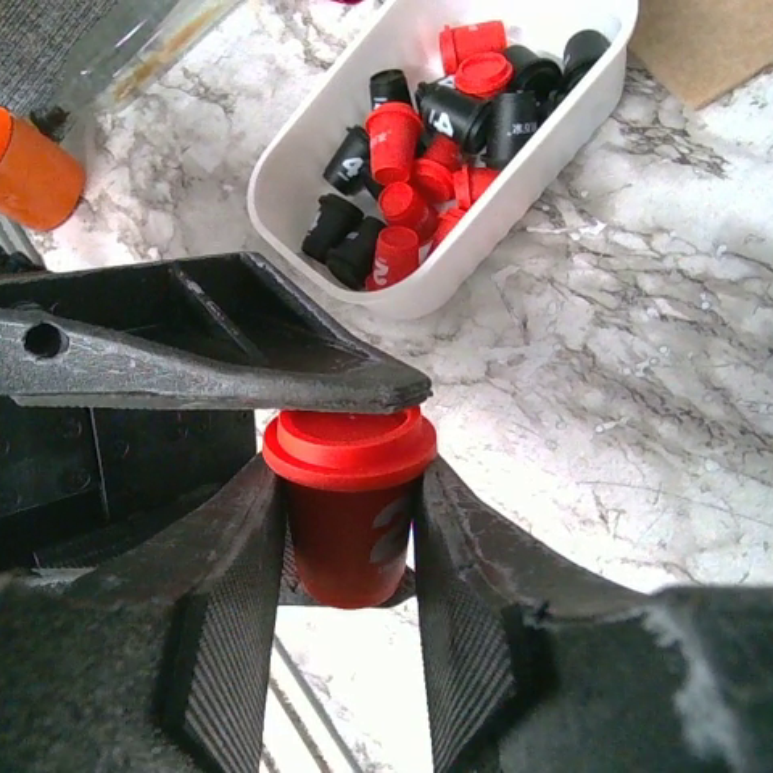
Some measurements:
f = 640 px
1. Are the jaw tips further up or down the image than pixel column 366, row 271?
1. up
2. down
2
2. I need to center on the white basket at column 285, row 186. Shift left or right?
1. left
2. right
1
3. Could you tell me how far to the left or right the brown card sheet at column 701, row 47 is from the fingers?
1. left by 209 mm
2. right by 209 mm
2
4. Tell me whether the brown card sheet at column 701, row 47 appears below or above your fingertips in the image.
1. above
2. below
1
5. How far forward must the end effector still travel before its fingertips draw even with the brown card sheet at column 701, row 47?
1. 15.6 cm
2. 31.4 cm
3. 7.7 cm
2
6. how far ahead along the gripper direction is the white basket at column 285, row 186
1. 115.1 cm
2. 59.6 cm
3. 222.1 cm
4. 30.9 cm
4
